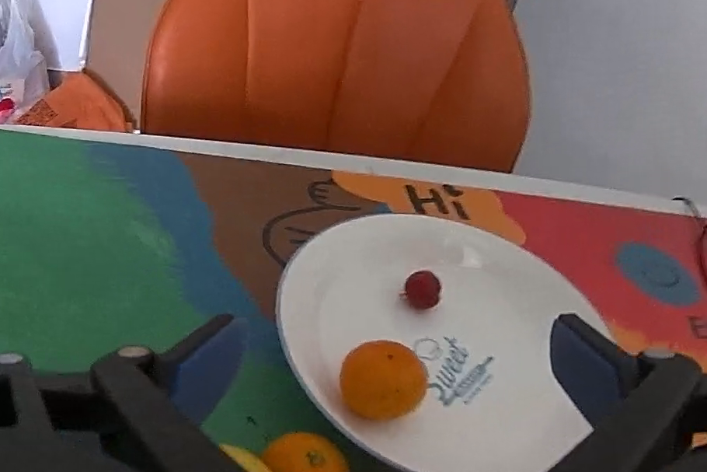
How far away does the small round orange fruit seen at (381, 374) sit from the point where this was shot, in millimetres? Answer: about 264 mm
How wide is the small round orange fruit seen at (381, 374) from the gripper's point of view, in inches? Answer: about 1.7 in
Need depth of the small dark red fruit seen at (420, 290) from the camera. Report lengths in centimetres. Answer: about 34.8 cm
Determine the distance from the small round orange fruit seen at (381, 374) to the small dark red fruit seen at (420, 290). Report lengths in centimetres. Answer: about 9.0 cm
